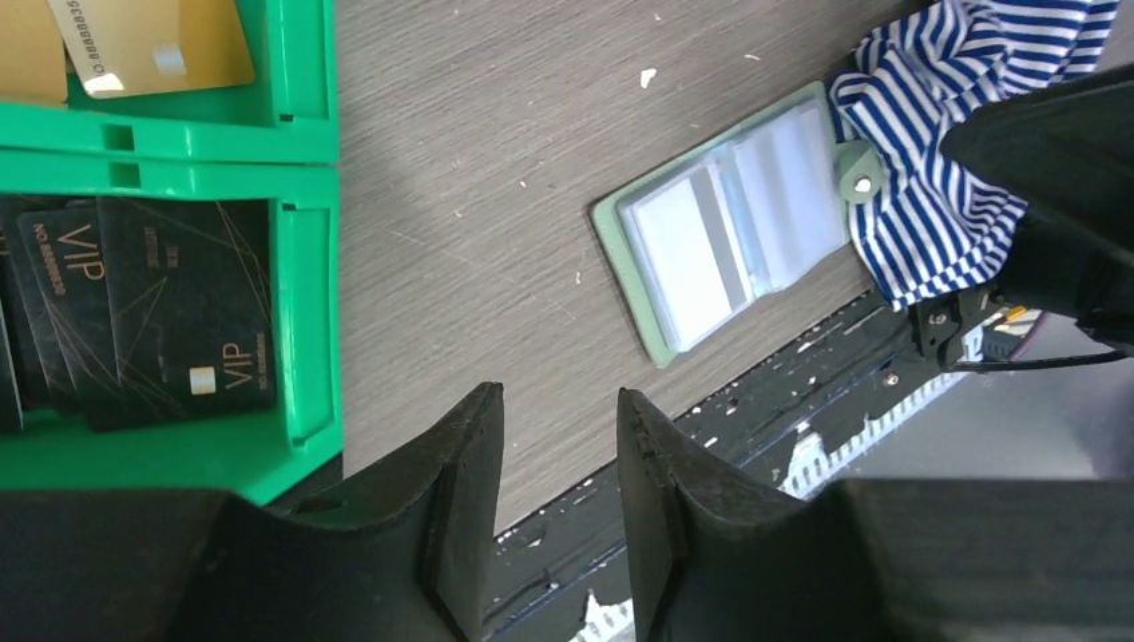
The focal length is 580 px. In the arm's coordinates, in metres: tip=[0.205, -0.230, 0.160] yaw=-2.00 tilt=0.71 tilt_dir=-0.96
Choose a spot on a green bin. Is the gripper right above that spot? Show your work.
Green bin: pixel (308, 121)
Where the gripper would land: (441, 286)
Error right in the picture: about -0.050 m
Error up in the picture: about 0.072 m
Picture right, in the arm's axes = (cos(yaw), sin(yaw)) = (cos(-2.00), sin(-2.00)) = (-0.416, -0.909)
Picture up, in the arm's axes = (-sin(yaw), cos(yaw)) = (0.909, -0.416)
Move = error right * picture right + error up * picture up = -0.050 * (-0.416, -0.909) + 0.072 * (0.909, -0.416) = (0.086, 0.015) m
Target = tip + move = (0.205, -0.230) + (0.086, 0.015) = (0.291, -0.215) m
Length of the move = sqrt(0.086^2 + 0.015^2) = 0.087 m
Lined up (within 0.02 m)? 0.087 >= 0.02, so no
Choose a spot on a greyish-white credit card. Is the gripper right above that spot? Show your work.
Greyish-white credit card: pixel (685, 246)
Where the gripper would land: (441, 286)
Error right in the picture: about 0.128 m
Error up in the picture: about 0.013 m
Picture right, in the arm's axes = (cos(yaw), sin(yaw)) = (cos(-2.00), sin(-2.00)) = (-0.416, -0.909)
Picture up, in the arm's axes = (-sin(yaw), cos(yaw)) = (0.909, -0.416)
Move = error right * picture right + error up * picture up = 0.128 * (-0.416, -0.909) + 0.013 * (0.909, -0.416) = (-0.041, -0.122) m
Target = tip + move = (0.205, -0.230) + (-0.041, -0.122) = (0.164, -0.352) m
Length of the move = sqrt((-0.041)^2 + (-0.122)^2) = 0.129 m
Lined up (within 0.02 m)? 0.129 >= 0.02, so no
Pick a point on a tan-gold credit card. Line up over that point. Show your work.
Tan-gold credit card: pixel (153, 46)
Where the gripper would land: (441, 286)
Error right in the picture: about -0.098 m
Error up in the picture: about 0.097 m
Picture right, in the arm's axes = (cos(yaw), sin(yaw)) = (cos(-2.00), sin(-2.00)) = (-0.416, -0.909)
Picture up, in the arm's axes = (-sin(yaw), cos(yaw)) = (0.909, -0.416)
Move = error right * picture right + error up * picture up = -0.098 * (-0.416, -0.909) + 0.097 * (0.909, -0.416) = (0.129, 0.049) m
Target = tip + move = (0.205, -0.230) + (0.129, 0.049) = (0.334, -0.181) m
Length of the move = sqrt(0.129^2 + 0.049^2) = 0.138 m
Lined up already (within 0.02 m)? 0.138 >= 0.02, so no
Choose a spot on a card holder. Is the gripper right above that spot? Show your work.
Card holder: pixel (729, 228)
Where the gripper would land: (441, 286)
Error right in the picture: about 0.156 m
Error up in the picture: about 0.022 m
Picture right, in the arm's axes = (cos(yaw), sin(yaw)) = (cos(-2.00), sin(-2.00)) = (-0.416, -0.909)
Picture up, in the arm's axes = (-sin(yaw), cos(yaw)) = (0.909, -0.416)
Move = error right * picture right + error up * picture up = 0.156 * (-0.416, -0.909) + 0.022 * (0.909, -0.416) = (-0.045, -0.151) m
Target = tip + move = (0.205, -0.230) + (-0.045, -0.151) = (0.160, -0.381) m
Length of the move = sqrt((-0.045)^2 + (-0.151)^2) = 0.158 m
Lined up (within 0.02 m)? 0.158 >= 0.02, so no
